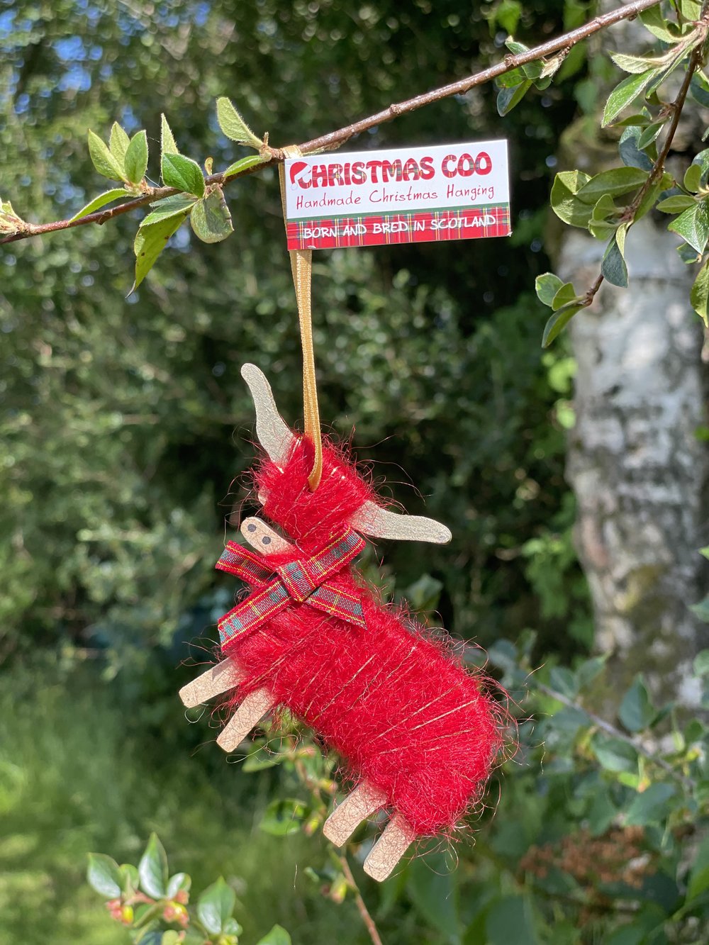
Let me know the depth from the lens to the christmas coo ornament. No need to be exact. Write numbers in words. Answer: two hundred eighty-one millimetres
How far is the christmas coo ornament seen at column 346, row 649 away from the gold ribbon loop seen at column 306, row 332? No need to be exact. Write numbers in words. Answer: seventy-eight millimetres
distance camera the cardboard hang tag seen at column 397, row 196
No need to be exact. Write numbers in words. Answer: two hundred fifty-six millimetres
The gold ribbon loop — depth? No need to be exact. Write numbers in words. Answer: two hundred seventy-two millimetres
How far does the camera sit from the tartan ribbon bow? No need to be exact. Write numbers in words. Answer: two hundred eighty-two millimetres
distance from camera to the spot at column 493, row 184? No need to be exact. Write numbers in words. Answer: two hundred fifty-two millimetres
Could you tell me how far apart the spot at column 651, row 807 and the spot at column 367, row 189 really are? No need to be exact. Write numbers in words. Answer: two hundred seven millimetres
